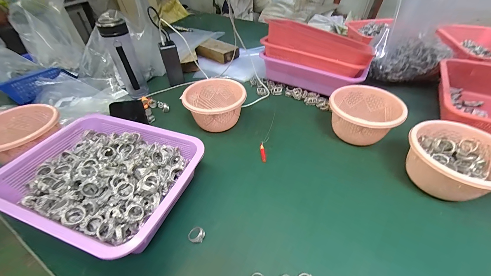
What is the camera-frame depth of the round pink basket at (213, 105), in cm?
54.4
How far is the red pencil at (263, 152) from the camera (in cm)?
47.5
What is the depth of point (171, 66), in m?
0.67
